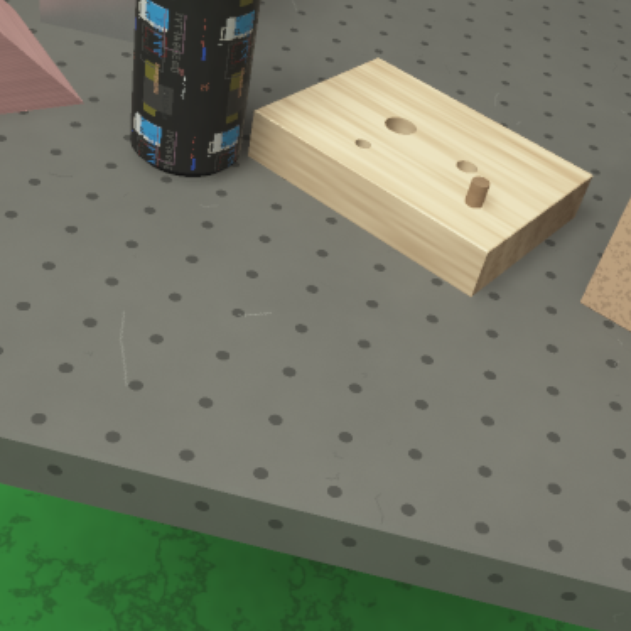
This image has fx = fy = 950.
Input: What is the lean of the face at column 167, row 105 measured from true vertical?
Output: 0°
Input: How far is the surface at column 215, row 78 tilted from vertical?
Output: 0°
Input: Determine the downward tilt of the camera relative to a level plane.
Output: 40°
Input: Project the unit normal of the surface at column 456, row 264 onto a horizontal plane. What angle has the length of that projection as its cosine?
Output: 0°
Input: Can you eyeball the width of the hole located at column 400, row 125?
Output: 16 mm
